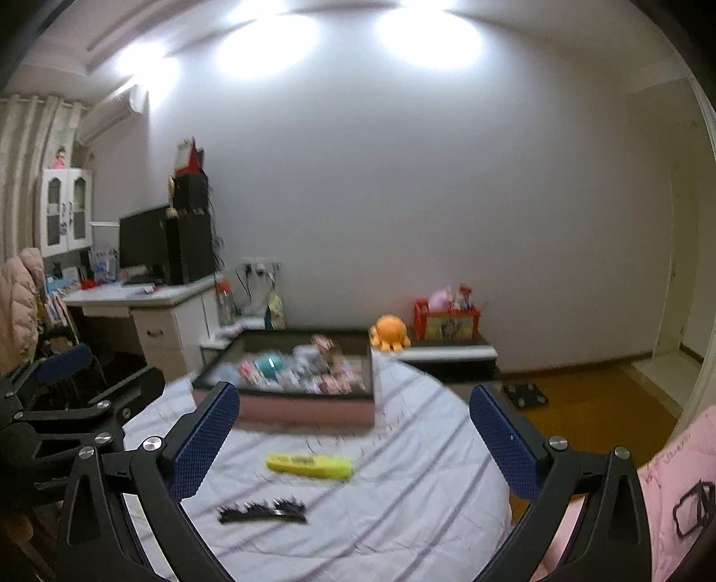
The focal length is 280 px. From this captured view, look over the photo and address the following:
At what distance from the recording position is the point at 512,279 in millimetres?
1443

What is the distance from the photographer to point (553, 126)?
44.41 inches

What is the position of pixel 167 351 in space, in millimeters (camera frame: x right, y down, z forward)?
(-877, 212, 1088)

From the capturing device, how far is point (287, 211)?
4.606 feet

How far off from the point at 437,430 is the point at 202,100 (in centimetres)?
203.6

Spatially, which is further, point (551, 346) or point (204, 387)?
point (551, 346)

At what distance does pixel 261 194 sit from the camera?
138.2cm

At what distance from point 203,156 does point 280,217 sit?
0.598 metres

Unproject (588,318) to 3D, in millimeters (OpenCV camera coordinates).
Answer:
(1724, 85, 1471)

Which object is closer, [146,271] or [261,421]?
[261,421]

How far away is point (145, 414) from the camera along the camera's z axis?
0.335 meters

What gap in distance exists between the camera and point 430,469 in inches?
10.82

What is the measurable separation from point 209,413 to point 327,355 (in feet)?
1.411

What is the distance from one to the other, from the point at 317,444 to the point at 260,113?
5.413 ft

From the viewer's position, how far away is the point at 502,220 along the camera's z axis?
1.352 meters

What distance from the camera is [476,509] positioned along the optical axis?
207mm

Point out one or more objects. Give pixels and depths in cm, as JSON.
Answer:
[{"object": "yellow marker", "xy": [309, 466], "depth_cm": 27.7}, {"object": "black hair clip", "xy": [262, 513], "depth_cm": 21.2}, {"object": "round table", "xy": [403, 515], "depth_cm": 21.5}, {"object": "pink tray", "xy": [304, 412], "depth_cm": 35.7}]

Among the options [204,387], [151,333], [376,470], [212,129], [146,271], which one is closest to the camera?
[376,470]
